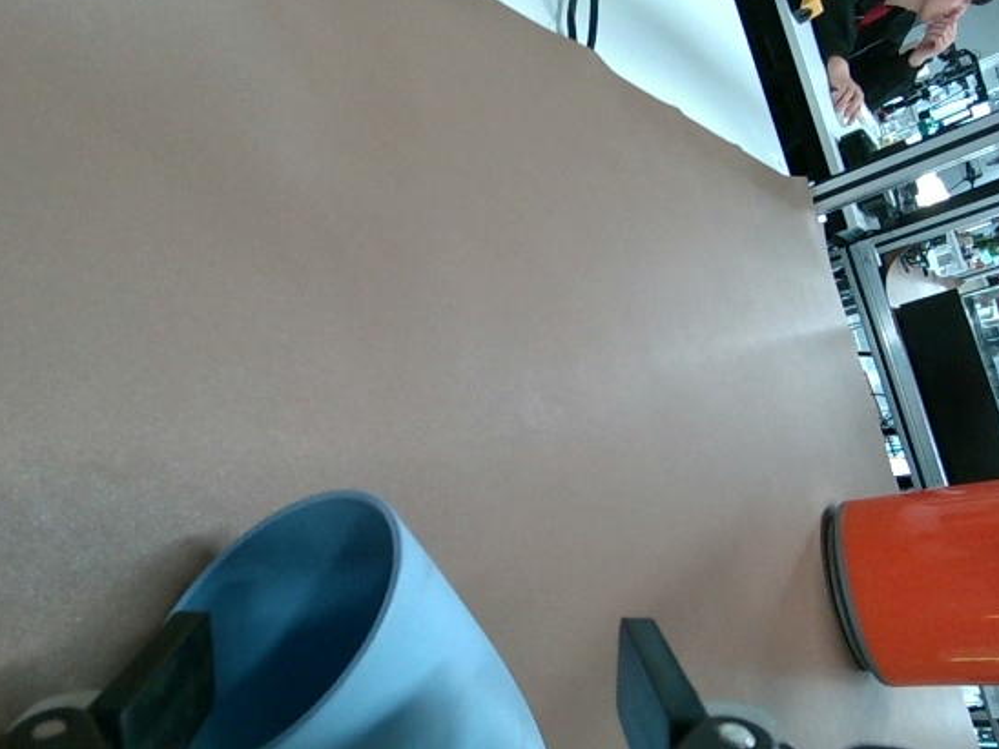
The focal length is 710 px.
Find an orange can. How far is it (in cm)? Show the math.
Location: (932, 571)
Edge pixels: (931, 491), (931, 684)
Apparent size = 684 - 491 = 193 px
Actual size ≈ 17.1 cm
Depth = focal length × actual size / apparent size = 710 × 17.1 / 193 = 62.9 cm
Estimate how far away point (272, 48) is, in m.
0.277
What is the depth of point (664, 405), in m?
0.475
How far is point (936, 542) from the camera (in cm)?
61.1
